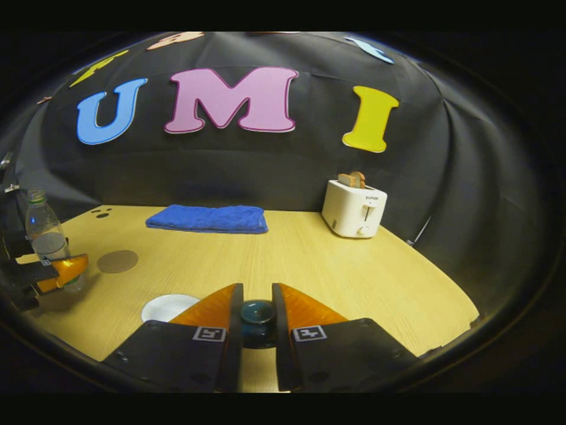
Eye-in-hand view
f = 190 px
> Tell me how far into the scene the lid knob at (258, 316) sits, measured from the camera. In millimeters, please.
about 100 mm
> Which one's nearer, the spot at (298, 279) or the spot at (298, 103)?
the spot at (298, 279)
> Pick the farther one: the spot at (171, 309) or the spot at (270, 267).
the spot at (270, 267)
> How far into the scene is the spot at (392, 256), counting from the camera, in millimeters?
about 460 mm
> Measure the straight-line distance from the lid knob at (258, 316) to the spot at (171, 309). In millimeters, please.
about 168 mm
